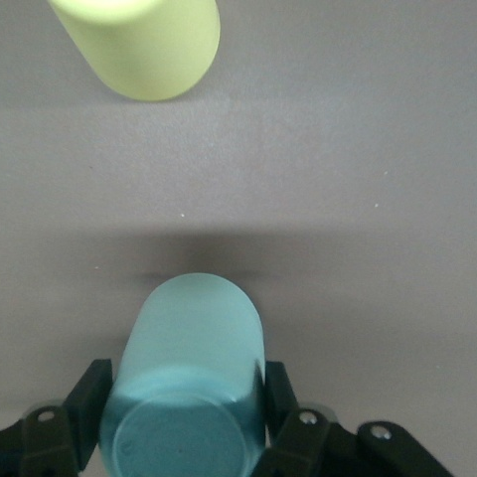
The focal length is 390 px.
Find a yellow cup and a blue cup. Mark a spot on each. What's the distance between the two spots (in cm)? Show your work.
Yellow cup: at (150, 49), depth ≈ 15.4 cm
Blue cup: at (184, 411), depth ≈ 11.6 cm
Difference across the image ≈ 13.0 cm
Depth difference = 15.4 − 11.6 = 3.8 cm
Total distance = √(difference across the image² + depth difference²) = √(13.0² + 3.8²) = 13.5 cm
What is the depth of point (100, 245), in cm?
22.2
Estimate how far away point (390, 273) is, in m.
0.220
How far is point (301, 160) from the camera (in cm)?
21.3
